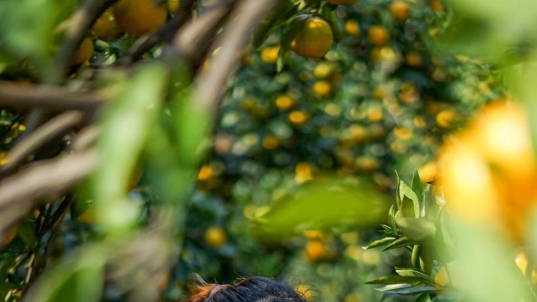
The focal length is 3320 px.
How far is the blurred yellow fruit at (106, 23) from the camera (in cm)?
233.4
